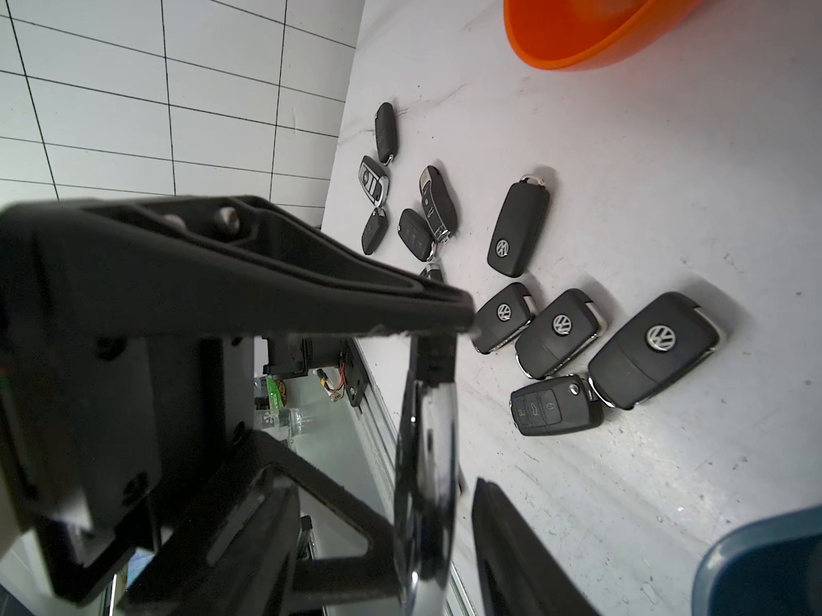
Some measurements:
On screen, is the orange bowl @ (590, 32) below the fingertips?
No.

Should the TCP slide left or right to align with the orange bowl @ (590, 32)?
The answer is right.

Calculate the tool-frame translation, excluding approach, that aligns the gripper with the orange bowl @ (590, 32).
Move 121 mm to the right and 132 mm up.

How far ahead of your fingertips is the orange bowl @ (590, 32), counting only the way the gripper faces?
About 186 mm, forward only.

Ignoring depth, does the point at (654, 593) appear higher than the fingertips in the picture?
No.

